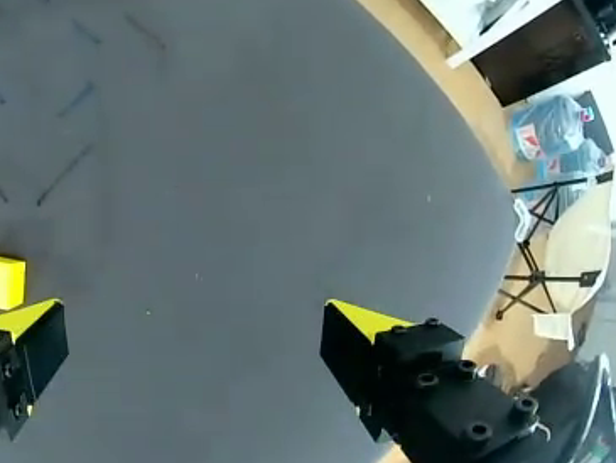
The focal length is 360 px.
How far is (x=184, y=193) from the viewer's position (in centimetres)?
22.7

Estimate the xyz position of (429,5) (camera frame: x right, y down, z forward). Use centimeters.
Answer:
(53.8, -82.7, 114.2)

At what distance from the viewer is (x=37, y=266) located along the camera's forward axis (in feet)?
0.607

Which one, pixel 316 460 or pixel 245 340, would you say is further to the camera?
pixel 316 460

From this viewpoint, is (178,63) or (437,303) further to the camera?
(437,303)

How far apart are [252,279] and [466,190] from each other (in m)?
0.229

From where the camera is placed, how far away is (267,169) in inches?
9.85

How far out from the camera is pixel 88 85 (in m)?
0.198

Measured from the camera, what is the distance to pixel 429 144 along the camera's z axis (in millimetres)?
314

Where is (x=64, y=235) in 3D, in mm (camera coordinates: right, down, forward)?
(-155, 7, 193)

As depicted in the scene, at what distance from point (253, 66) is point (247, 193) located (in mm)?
98

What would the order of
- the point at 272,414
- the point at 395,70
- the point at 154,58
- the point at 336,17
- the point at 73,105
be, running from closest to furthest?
the point at 73,105, the point at 154,58, the point at 272,414, the point at 336,17, the point at 395,70

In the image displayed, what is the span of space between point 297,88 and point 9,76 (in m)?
0.224

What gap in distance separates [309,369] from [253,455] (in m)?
0.086

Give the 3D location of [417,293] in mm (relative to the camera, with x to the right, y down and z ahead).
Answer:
(100, 56, 306)

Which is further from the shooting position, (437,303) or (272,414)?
(437,303)

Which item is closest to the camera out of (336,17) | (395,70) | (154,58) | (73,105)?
(73,105)

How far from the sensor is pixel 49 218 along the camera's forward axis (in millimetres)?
189

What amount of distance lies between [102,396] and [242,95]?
242mm

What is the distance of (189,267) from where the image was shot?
228 millimetres

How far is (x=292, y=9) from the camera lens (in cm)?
26.3

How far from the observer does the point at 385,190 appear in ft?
0.957

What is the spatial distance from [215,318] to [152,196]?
9.3cm
